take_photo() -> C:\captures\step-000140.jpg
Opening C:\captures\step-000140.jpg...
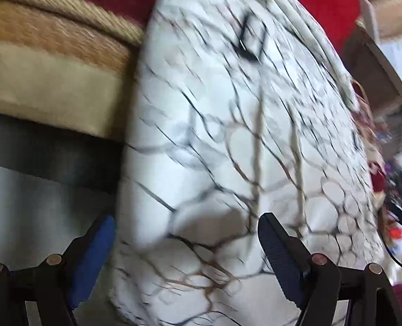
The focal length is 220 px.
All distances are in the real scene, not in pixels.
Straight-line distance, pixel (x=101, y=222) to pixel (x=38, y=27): 123 millimeters.
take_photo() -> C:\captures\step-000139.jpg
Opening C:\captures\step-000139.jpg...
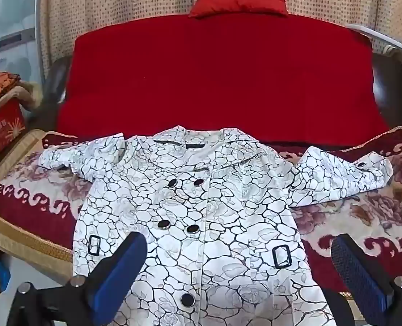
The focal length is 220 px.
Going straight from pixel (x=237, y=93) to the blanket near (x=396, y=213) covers 640 millimeters.
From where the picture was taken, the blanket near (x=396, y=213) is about 376 millimeters away.
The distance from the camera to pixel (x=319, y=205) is 438 millimeters.
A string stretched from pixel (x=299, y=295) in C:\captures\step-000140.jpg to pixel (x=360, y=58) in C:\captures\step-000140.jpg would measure 1432 millimeters.
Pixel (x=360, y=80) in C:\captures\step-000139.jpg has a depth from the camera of 671 millimeters.
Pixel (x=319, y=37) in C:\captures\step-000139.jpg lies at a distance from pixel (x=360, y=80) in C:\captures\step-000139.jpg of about 239 millimeters.
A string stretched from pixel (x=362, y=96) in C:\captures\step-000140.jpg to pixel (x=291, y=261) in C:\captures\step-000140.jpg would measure 982 millimeters.
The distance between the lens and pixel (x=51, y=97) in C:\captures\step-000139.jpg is 1085 millimeters.
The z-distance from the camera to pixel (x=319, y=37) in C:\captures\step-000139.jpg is 684 millimeters.
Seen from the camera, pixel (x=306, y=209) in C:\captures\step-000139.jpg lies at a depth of 433 millimeters.
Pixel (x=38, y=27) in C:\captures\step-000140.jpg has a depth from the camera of 85 millimeters.
